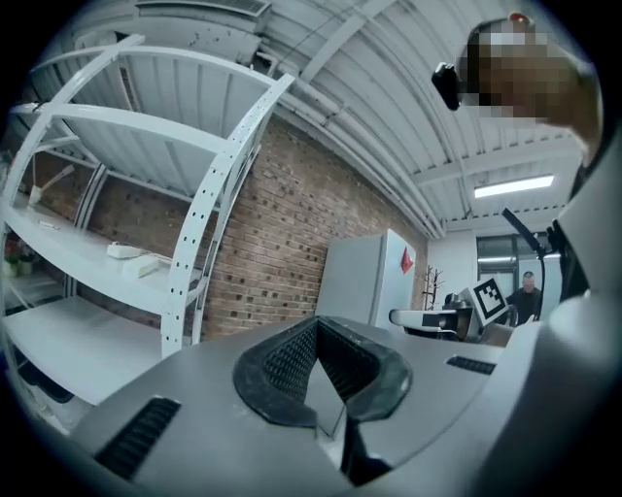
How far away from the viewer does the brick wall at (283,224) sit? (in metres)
The brick wall at (283,224) sits about 1.127 m away.
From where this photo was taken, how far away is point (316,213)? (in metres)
I'd say 1.311 m.
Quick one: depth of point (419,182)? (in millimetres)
Around 1825 mm.
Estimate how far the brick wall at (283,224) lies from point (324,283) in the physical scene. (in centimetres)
Looks like 57.5 cm.
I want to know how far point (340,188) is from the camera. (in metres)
I'd estimate 1.512 m.
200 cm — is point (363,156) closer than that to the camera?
Yes
